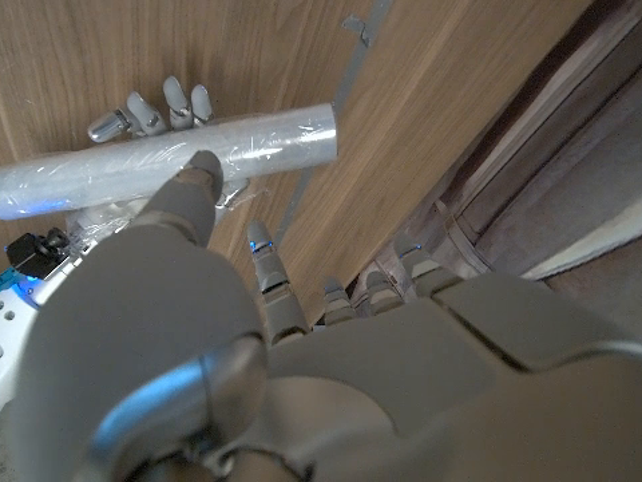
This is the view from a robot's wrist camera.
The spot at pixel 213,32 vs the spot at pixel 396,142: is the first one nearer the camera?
Yes.

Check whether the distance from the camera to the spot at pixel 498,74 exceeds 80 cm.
No.

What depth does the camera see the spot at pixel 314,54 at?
34.5 cm.

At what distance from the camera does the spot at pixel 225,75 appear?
32.6 cm.

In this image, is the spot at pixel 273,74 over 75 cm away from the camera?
No.

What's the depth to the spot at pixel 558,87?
43.0 cm.

